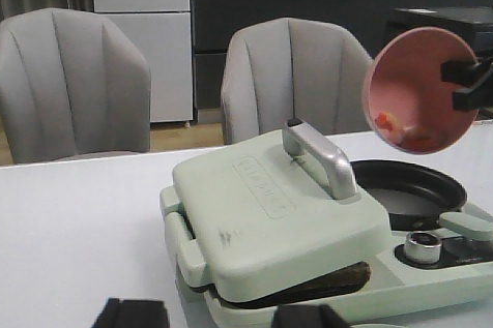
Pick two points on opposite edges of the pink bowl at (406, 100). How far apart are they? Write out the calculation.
Physical size ≈ 13.3 cm
Edge pixels: (418, 28), (420, 153)
Size in the image = √((420 - 418)² + (153 - 28)²) = 125 px
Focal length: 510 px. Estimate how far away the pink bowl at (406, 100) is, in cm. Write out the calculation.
Depth = focal length · physical size / size in the image = 510 · 13.3 / 125 = 54.3 cm
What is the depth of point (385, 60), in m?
0.568
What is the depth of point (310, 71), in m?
1.451
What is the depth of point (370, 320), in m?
0.503
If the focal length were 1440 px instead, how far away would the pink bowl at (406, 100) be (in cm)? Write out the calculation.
Depth = focal length · physical size / size in the image = 1440 · 13.3 / 125 = 153.2 cm
